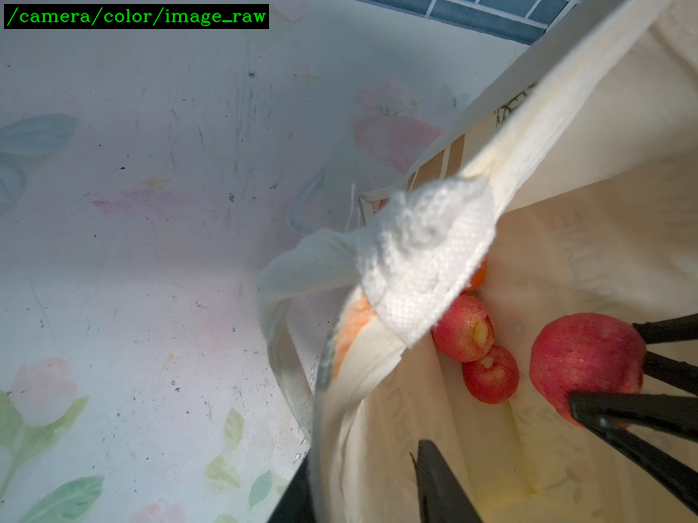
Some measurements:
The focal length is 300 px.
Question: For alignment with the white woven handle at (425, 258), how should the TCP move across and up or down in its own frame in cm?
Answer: Right: 1.1 centimetres, up: 6.2 centimetres

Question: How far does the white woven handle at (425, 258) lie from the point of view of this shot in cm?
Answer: 6.3 centimetres

